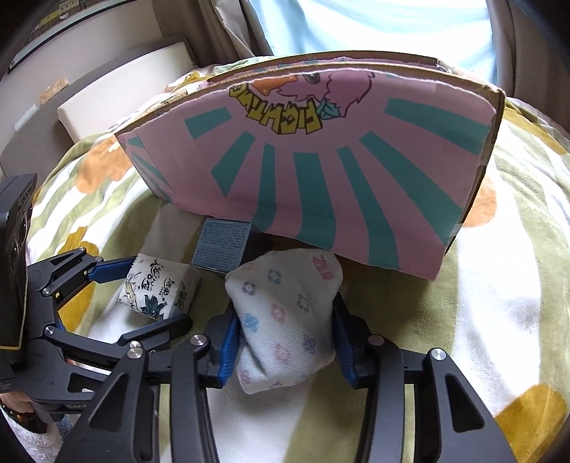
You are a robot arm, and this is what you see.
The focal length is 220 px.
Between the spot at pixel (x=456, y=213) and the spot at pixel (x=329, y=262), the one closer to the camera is the spot at pixel (x=456, y=213).
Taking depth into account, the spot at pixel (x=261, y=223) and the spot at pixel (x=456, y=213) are twelve centimetres apart.
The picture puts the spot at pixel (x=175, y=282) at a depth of fourteen centimetres.
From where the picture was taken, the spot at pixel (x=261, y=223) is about fifteen centimetres away.
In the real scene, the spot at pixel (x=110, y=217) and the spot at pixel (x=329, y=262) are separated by thirty-two centimetres, point to point.
